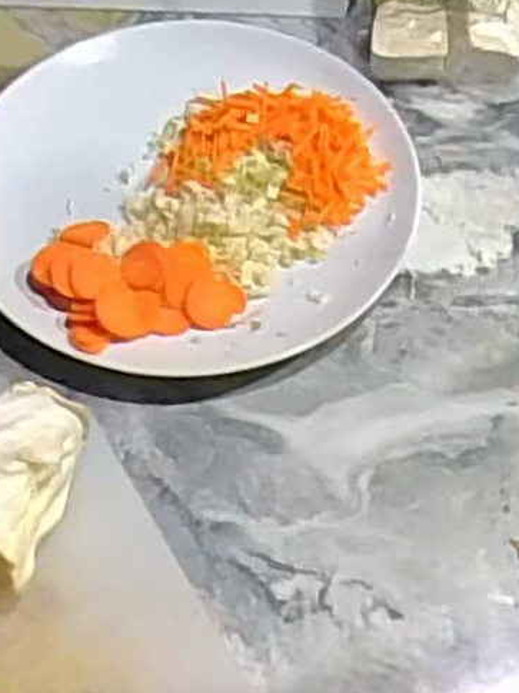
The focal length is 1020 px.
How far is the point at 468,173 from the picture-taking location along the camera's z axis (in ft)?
2.084

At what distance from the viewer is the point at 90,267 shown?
1.823ft

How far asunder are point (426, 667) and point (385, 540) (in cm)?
6.3

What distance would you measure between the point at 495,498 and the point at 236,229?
200mm

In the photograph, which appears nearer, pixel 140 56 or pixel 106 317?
pixel 106 317

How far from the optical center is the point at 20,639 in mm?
469

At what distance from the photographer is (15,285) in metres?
0.557

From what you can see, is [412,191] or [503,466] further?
[412,191]

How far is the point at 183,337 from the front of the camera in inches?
21.59

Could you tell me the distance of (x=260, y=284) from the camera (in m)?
0.572

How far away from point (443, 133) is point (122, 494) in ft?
1.020

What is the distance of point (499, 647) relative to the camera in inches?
19.07

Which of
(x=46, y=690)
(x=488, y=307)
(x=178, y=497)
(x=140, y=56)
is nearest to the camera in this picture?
(x=46, y=690)

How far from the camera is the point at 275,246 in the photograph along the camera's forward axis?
0.580 meters

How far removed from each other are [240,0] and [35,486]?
0.403 m

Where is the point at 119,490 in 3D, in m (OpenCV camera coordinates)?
(-0.071, 0.072, 0.516)

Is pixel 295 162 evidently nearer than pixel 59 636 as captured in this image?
No

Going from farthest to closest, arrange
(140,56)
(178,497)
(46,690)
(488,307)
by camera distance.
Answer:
(140,56) > (488,307) > (178,497) > (46,690)

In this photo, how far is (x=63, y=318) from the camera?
54.9cm

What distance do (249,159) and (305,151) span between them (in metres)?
0.034

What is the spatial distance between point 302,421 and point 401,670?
134mm

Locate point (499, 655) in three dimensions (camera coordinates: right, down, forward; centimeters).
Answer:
(11.0, 14.2, 48.3)

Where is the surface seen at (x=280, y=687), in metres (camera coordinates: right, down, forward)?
(0.009, 0.154, 0.470)
